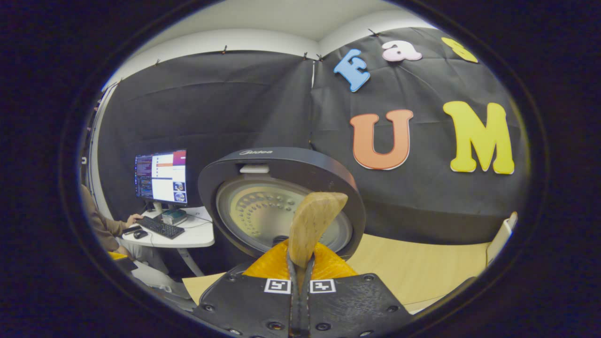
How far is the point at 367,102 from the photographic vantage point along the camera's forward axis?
2.092 ft

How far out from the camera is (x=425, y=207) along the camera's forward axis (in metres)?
0.46

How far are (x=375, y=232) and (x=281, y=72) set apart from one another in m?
1.23

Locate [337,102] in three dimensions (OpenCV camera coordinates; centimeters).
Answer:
(23.3, -54.8, 79.9)

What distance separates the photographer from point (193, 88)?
27.97 inches

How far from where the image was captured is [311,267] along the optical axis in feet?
0.29

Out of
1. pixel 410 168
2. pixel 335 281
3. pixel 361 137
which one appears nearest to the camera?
pixel 335 281

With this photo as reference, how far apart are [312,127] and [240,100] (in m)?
0.51

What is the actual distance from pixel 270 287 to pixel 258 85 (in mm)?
1049

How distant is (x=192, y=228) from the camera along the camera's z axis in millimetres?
592

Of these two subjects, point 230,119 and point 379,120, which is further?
point 230,119

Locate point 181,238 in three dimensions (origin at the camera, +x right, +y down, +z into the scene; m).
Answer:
(-0.509, 0.275, 0.478)

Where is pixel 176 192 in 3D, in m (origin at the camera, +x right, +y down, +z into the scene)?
(-0.683, 0.063, 0.657)

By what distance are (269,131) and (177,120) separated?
27.94 inches

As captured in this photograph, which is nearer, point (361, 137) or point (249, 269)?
point (249, 269)

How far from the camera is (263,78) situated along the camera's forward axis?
0.75 m

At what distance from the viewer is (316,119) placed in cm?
92.3

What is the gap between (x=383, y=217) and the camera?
634mm

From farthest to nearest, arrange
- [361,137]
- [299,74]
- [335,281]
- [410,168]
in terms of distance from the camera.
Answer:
1. [299,74]
2. [361,137]
3. [410,168]
4. [335,281]

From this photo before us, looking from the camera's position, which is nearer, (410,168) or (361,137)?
(410,168)

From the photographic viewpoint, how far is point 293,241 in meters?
0.09

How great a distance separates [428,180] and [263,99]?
0.99m

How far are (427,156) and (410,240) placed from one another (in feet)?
1.38
